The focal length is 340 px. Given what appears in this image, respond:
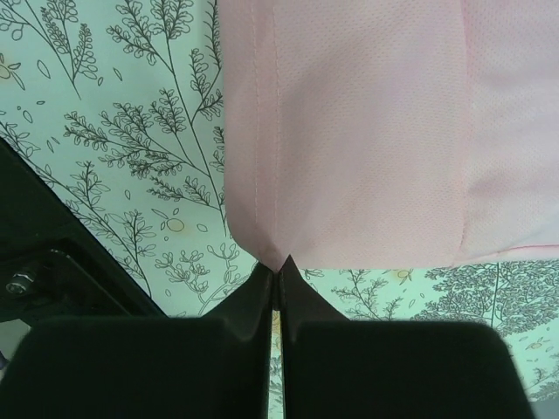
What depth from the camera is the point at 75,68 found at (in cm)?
12.7

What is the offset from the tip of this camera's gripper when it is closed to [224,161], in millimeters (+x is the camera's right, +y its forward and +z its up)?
(-24, 6, 42)

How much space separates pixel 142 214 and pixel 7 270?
8.7 cm

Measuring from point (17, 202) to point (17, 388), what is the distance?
0.173m

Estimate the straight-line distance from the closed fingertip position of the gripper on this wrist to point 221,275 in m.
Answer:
0.068

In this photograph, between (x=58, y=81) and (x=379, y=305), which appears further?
(x=379, y=305)

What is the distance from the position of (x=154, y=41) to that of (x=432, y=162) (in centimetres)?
12.6

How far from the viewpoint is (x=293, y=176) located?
0.153 m

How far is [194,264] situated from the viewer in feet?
0.653

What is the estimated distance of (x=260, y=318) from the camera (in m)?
0.080

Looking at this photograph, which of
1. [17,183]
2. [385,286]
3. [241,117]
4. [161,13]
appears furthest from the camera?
[385,286]

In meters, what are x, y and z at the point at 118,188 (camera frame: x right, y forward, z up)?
(-0.077, 0.162, 0.012)

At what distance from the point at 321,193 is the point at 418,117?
0.052 metres

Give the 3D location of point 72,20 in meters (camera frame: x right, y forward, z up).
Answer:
(-0.071, 0.117, 0.066)

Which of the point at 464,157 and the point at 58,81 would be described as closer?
the point at 58,81

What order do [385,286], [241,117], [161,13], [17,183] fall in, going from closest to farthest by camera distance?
1. [161,13]
2. [241,117]
3. [17,183]
4. [385,286]

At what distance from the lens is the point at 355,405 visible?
2.9 cm

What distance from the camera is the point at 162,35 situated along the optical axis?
0.396ft

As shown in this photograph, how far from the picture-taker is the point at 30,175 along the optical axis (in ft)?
0.511

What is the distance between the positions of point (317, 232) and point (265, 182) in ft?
0.137

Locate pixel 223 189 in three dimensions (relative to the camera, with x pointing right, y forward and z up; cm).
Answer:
(-2.7, 16.5, 1.1)

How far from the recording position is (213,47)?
0.124m

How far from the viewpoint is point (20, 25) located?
4.62 inches

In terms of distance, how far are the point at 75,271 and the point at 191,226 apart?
0.072 m

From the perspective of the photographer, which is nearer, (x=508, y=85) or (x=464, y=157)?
(x=508, y=85)

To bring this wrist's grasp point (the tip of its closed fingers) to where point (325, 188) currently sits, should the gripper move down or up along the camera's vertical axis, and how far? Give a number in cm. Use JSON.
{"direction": "up", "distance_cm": 3.0}

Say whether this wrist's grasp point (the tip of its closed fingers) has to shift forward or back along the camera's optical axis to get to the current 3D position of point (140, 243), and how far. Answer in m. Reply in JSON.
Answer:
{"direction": "forward", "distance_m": 0.037}
